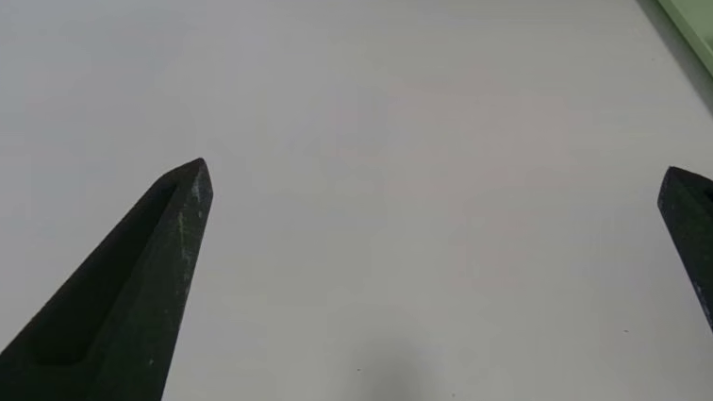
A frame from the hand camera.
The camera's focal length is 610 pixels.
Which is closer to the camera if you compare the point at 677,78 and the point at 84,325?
The point at 84,325
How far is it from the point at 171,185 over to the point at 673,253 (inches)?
8.3in
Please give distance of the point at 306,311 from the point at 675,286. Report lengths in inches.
5.6in
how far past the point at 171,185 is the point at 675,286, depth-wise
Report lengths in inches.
4.7in
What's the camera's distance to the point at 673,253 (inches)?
9.5in
